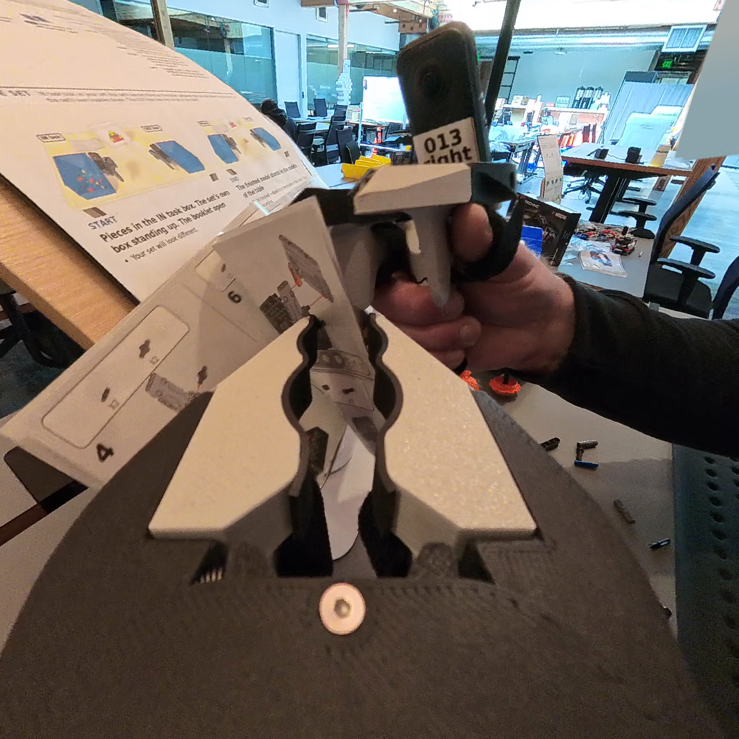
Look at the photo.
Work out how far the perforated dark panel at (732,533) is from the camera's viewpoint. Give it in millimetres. around 371 millimetres
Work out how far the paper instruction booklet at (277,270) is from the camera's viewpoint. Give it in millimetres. around 140 millimetres
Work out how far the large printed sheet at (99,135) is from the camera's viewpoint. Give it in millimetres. around 189 millimetres
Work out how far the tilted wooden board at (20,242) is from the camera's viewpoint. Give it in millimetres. around 140 millimetres
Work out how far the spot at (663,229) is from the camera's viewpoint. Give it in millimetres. around 2707 millimetres
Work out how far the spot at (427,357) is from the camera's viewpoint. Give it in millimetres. around 108 millimetres
